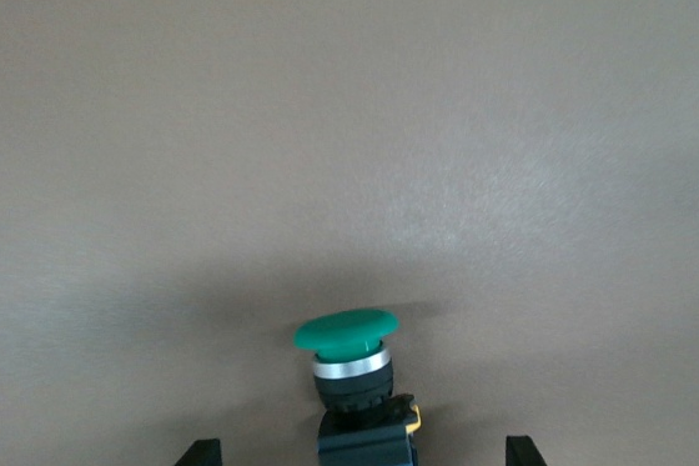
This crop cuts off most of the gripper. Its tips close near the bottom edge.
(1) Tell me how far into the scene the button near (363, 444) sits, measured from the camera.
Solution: Around 6.4 inches
